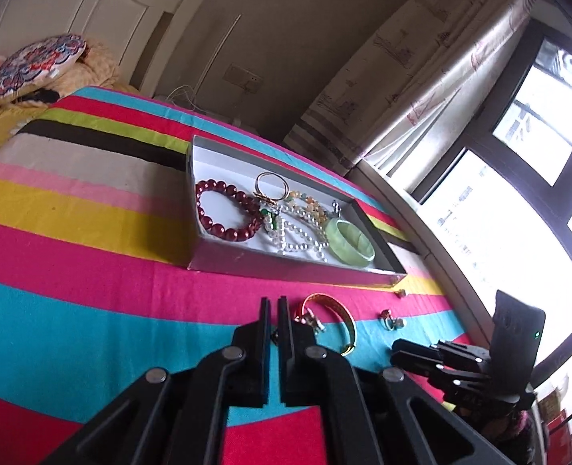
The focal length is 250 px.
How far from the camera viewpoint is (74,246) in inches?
4.59

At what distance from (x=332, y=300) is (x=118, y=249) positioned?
0.185 meters

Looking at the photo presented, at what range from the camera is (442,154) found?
3.062 feet

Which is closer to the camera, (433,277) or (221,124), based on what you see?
(221,124)

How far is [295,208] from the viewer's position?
12.36 inches

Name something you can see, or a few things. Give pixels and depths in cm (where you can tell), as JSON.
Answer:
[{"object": "gold bangle", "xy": [335, 317]}, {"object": "grey jewelry box", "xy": [295, 267], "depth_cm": 20.2}]

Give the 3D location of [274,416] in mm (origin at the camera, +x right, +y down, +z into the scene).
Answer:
(-6, 109, 116)

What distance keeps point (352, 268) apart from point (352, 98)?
85.2 cm

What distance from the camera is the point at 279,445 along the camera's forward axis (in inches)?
4.03

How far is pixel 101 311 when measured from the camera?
10.4 centimetres

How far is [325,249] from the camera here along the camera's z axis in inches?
11.51

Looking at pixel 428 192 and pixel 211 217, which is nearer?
pixel 211 217

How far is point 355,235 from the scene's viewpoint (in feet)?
1.139

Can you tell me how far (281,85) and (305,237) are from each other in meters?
1.036

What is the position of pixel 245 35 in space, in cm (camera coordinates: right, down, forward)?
(-15.8, -85.1, 79.9)

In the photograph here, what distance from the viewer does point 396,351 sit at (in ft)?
0.704

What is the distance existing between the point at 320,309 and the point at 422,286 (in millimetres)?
321

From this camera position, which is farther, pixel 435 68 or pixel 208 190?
pixel 435 68
